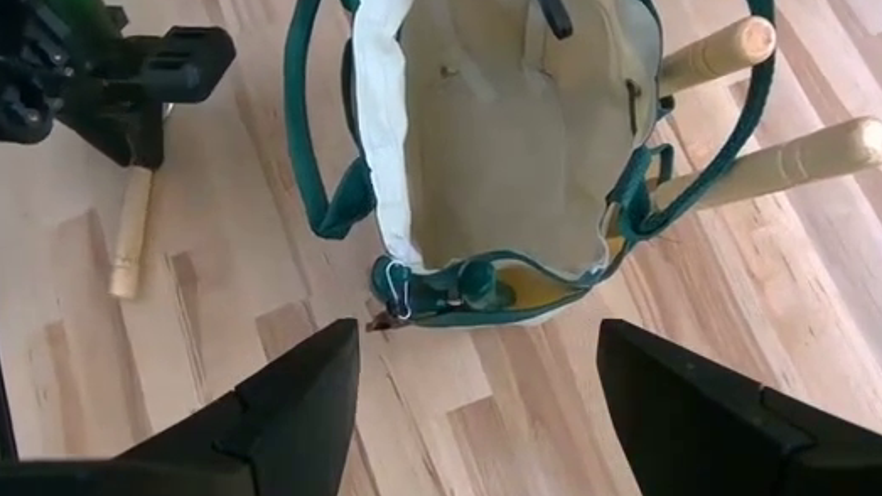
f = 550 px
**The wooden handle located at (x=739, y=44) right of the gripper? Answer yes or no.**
yes

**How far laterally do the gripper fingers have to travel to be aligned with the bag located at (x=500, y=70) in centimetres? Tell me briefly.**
3.2 centimeters right.

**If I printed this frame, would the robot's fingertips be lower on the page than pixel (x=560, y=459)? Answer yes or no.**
No.

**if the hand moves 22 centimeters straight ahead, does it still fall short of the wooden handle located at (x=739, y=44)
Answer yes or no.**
no

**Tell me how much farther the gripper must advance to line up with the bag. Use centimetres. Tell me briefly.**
30.2 centimeters more.

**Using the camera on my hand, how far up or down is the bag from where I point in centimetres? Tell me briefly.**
Roughly 3.6 centimeters up.

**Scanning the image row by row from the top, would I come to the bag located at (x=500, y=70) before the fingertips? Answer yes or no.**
Yes.

